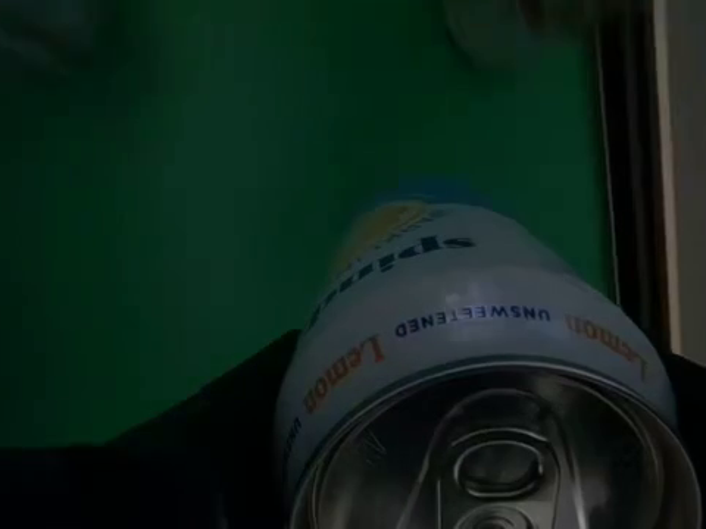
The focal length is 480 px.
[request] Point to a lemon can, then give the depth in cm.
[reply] (478, 381), 7 centimeters
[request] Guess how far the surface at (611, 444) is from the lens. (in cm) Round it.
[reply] 7 centimeters
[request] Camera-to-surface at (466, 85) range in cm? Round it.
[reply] 26 centimeters
